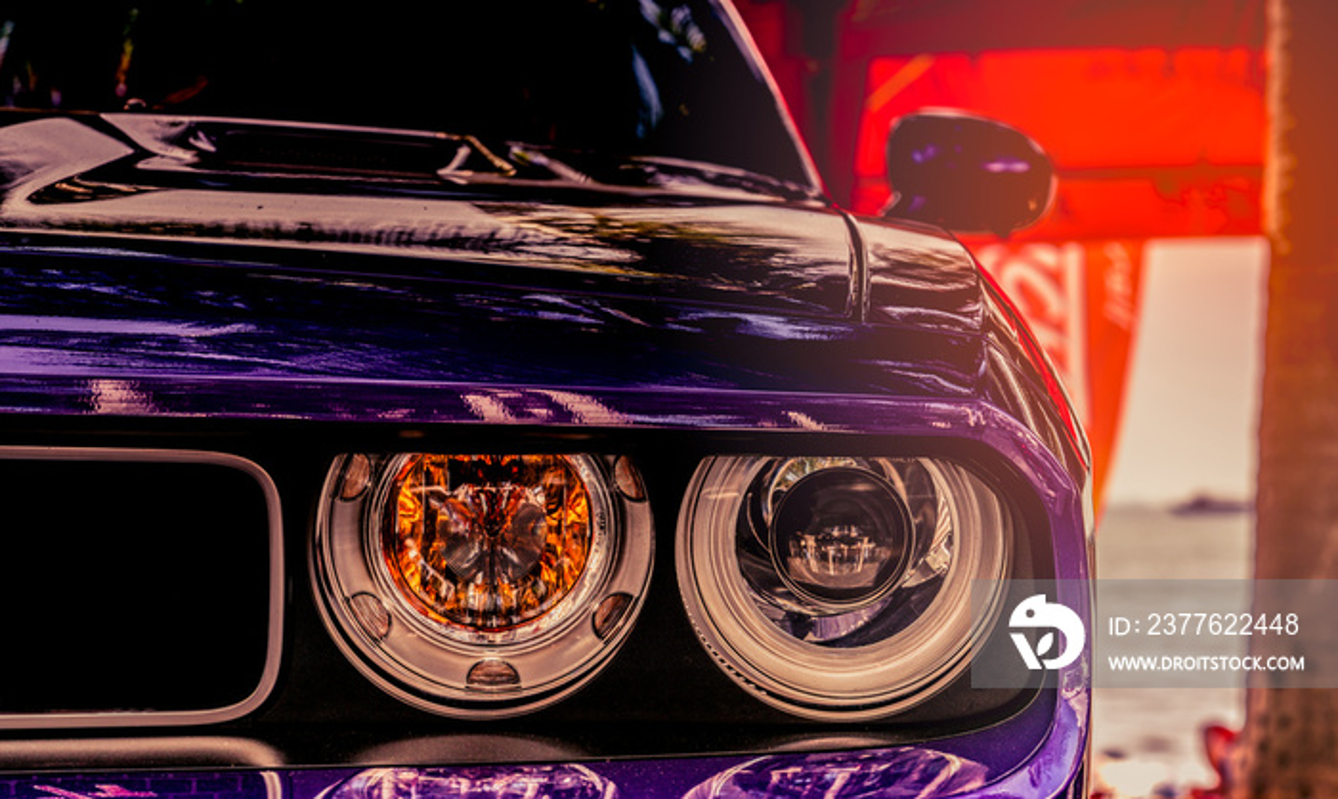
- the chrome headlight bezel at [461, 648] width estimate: 0.20 m.
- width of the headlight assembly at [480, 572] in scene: 0.21 m.
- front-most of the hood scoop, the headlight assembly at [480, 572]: The headlight assembly.
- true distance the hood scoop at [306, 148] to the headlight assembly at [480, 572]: 0.48 m.
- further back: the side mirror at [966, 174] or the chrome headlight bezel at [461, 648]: The side mirror.
